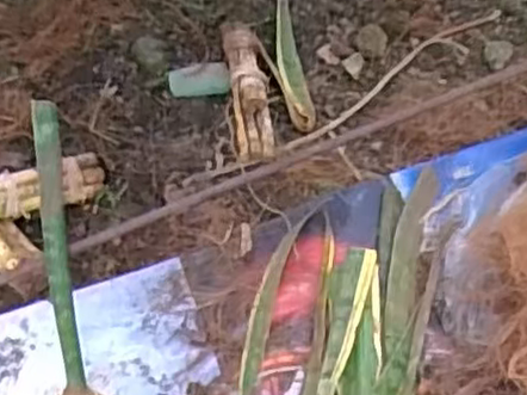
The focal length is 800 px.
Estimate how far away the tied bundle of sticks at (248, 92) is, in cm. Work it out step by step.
Edge pixels: (241, 23), (258, 159)
True span ≈ 12.3 cm
Span in the image = √((258 - 241)² + (159 - 23)²) = 137 px
Depth = focal length · true span / span in the image = 800 · 12.3 / 137 = 71.8 cm
